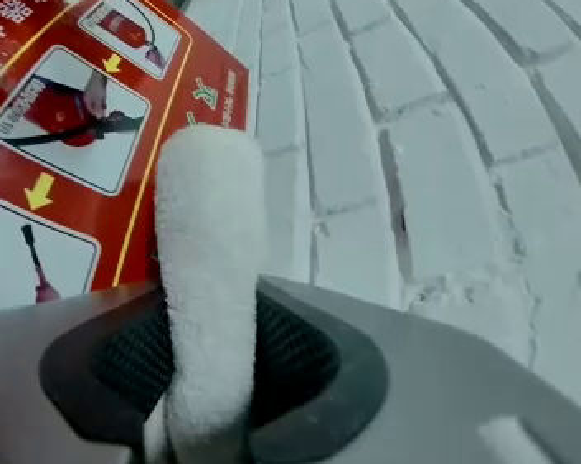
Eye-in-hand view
**Question:** Please report the distance between the lens and the fluffy white cloth at (208, 218).
A) 0.157 meters B) 0.083 meters
**Answer:** B)

**Question:** need distance the fluffy white cloth at (208, 218) to the spot at (177, 185)
A) 0.018 meters B) 0.030 meters C) 0.052 meters
**Answer:** A)

**Question:** how far away is the spot at (363, 265) from the camera in this shot
A) 0.042 meters B) 0.067 meters C) 0.172 meters D) 0.108 meters
**Answer:** C)

**Question:** quick check: the spot at (25, 291) or the spot at (111, 189) closer to cam?
A) the spot at (25, 291) B) the spot at (111, 189)
**Answer:** A)

**Question:** I need to know which of the spot at (276, 260) and the spot at (301, 294) is farther from the camera.
A) the spot at (301, 294) B) the spot at (276, 260)
**Answer:** B)

